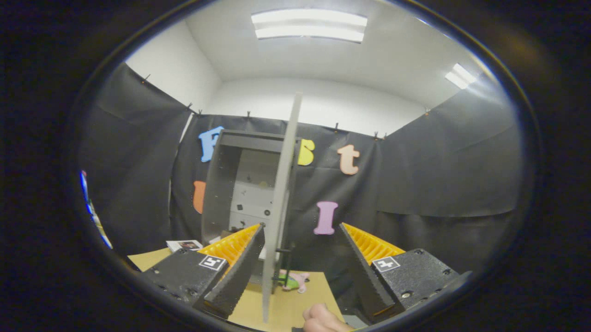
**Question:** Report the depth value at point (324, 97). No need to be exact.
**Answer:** Maybe 1.6 meters.

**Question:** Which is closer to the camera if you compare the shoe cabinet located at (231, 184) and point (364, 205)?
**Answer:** The closer one is the shoe cabinet located at (231, 184).

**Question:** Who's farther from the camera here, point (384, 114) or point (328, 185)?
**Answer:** Point (384, 114) sits farther back.

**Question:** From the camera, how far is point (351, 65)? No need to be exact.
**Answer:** Roughly 1.4 meters from the viewpoint.

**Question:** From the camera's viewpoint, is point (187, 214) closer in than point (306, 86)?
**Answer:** Yes

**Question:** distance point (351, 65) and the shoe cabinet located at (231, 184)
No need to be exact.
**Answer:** approx 2.1 meters

